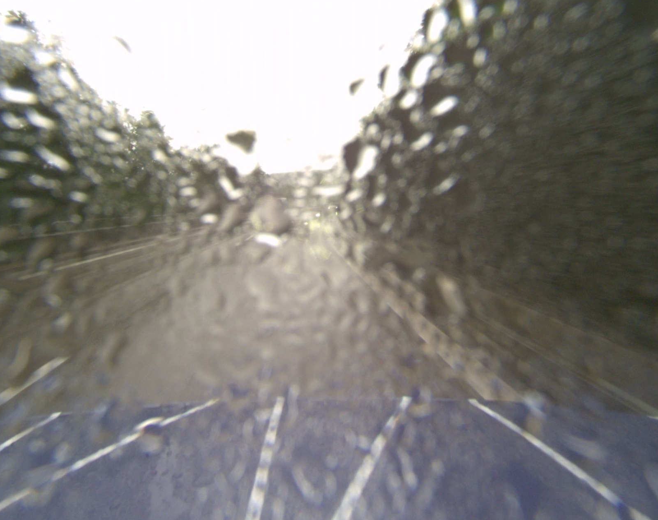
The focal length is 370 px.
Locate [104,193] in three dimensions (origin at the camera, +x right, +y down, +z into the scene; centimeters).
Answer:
(-1800, -516, 2725)

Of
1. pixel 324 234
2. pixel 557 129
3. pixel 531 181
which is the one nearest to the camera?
pixel 557 129

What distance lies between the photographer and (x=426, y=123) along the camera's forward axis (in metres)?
11.2

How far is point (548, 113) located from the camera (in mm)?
5512

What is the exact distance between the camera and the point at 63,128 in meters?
22.8

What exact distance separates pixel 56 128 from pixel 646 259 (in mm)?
28122

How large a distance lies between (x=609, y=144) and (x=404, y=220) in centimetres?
695

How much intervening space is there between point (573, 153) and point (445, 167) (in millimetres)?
4129

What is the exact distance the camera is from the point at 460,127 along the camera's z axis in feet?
28.0

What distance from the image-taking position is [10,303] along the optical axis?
257 inches

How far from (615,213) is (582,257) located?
578mm

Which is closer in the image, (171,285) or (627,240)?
(627,240)

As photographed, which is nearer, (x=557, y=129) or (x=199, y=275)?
(x=557, y=129)

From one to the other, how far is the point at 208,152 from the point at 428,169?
55.0 metres

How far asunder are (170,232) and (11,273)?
533 inches

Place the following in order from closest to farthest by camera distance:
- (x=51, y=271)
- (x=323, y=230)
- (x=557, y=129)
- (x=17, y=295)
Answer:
(x=557, y=129), (x=17, y=295), (x=51, y=271), (x=323, y=230)

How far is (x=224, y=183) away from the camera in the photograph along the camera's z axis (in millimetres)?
55665

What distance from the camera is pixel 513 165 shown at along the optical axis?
20.1 ft

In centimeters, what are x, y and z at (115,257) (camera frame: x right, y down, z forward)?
(-779, -7, 1273)

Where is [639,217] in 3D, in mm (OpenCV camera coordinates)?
(2852, -432, 3894)

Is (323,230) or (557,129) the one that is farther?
(323,230)

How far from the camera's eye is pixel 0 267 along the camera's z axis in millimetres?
9286

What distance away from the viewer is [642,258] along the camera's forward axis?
3851 millimetres
